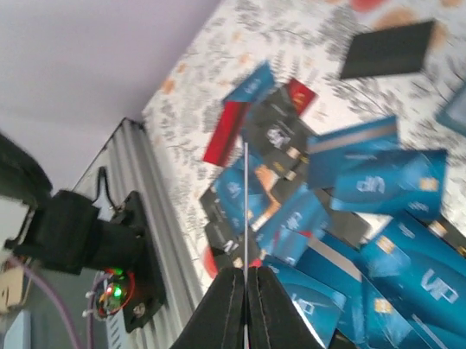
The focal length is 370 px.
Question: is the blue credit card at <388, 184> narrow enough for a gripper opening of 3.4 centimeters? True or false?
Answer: False.

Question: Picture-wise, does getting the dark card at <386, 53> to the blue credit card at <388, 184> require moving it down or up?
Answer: Down.

